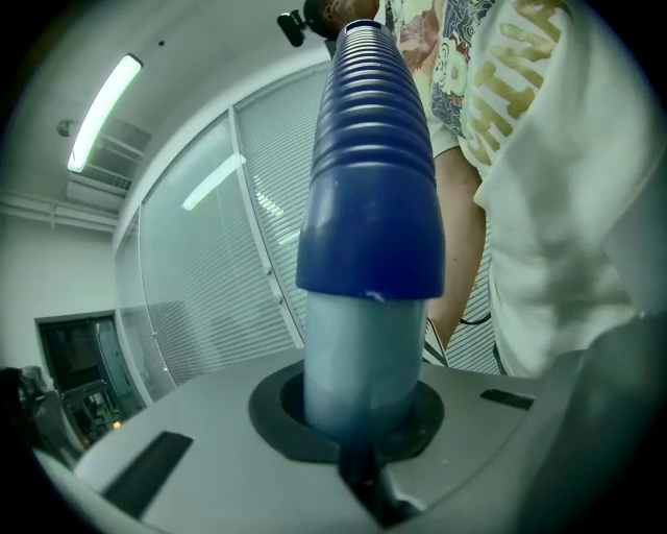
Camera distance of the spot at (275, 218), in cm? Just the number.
60.0
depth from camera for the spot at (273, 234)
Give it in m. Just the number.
0.599
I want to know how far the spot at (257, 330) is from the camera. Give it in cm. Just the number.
60.0
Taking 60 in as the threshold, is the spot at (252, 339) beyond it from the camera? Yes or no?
no
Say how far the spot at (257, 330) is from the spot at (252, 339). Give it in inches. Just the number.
2.3
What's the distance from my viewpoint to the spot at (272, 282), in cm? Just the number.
58.2
